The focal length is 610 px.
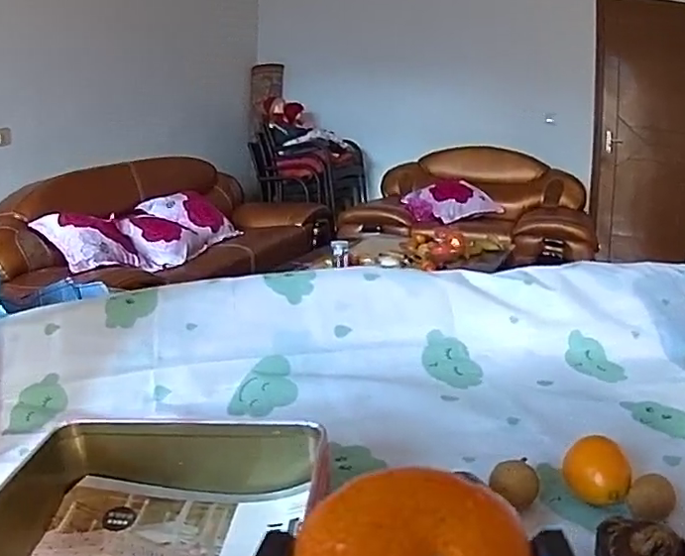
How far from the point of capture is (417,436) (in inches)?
13.92

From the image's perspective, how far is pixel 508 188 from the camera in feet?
12.366

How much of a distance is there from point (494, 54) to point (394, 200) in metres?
1.413

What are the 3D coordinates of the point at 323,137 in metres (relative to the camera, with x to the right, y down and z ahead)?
(-0.147, -1.009, 4.262)

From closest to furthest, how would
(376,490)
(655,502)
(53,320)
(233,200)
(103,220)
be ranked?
(376,490) → (655,502) → (53,320) → (103,220) → (233,200)

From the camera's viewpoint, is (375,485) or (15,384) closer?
(375,485)

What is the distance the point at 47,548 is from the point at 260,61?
4.870 metres

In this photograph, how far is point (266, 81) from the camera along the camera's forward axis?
4687 millimetres

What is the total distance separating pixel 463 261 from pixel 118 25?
8.280 feet

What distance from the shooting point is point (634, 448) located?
324 mm

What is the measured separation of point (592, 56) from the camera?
3.895 metres

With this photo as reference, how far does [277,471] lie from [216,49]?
4.376 metres

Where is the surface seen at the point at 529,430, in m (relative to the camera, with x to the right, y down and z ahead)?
(0.116, 0.093, 0.355)

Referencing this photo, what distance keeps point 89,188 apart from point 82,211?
0.192 metres

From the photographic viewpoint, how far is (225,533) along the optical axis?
10.55 inches

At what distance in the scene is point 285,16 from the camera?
456.7cm

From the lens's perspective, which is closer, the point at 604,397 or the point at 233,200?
the point at 604,397

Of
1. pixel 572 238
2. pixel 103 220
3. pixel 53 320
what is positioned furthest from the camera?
pixel 572 238

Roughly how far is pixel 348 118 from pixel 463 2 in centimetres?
124.2

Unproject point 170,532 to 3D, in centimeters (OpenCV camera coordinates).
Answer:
(-8.7, 12.0, 26.9)

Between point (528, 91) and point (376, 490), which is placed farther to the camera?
point (528, 91)

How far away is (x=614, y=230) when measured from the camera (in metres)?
4.098

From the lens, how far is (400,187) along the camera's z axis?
4075 millimetres
